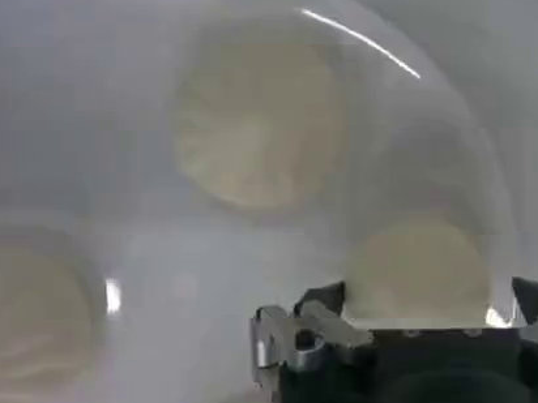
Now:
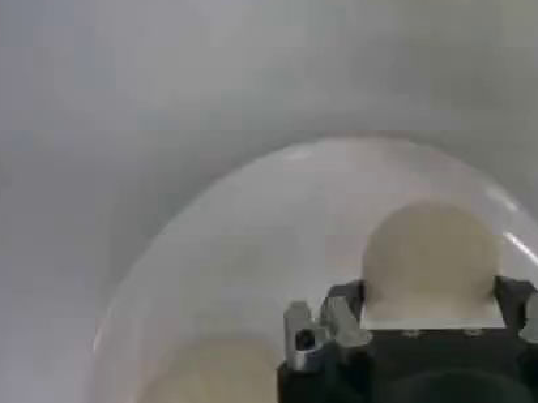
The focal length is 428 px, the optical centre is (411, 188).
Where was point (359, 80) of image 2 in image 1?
out of view
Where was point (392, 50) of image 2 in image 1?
out of view
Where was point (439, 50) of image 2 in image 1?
out of view
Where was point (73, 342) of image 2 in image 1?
out of view
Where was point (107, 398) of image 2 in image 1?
out of view
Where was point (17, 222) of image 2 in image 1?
out of view
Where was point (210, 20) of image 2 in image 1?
out of view
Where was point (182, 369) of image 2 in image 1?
out of view
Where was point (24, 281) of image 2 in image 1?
out of view
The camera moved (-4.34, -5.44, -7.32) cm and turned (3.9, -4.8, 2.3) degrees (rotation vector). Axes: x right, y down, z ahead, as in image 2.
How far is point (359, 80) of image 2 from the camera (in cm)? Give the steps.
In image 1: out of view, so can't triangulate
Depth by eye ≈ 30.0 cm
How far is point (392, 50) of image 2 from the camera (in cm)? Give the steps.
In image 1: out of view, so can't triangulate
Depth by eye ≈ 30.8 cm
